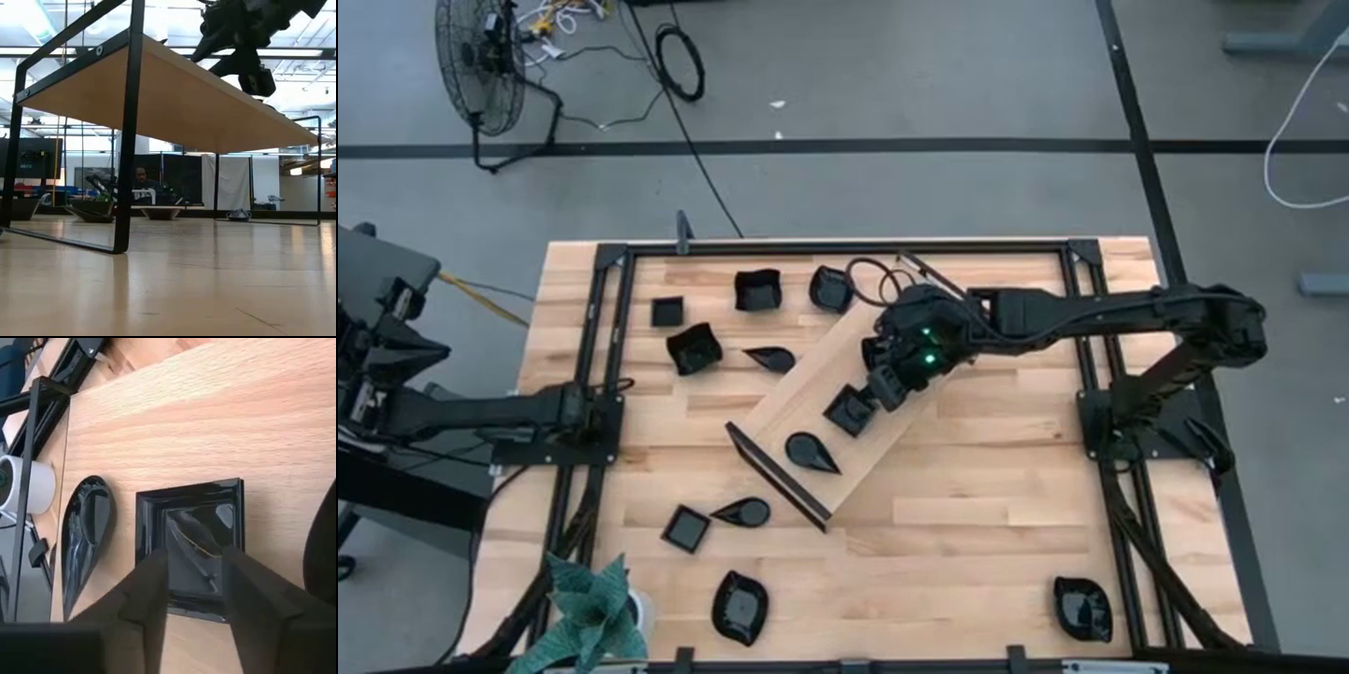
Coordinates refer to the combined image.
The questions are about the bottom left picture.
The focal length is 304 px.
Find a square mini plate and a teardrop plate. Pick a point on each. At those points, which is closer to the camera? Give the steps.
Square mini plate: at (193, 545), depth ≈ 14.8 cm
Teardrop plate: at (84, 538), depth ≈ 20.2 cm
Depths: 14.8 < 20.2
Answer: square mini plate
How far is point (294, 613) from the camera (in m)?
0.062
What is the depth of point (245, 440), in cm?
15.1
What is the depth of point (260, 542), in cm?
14.0
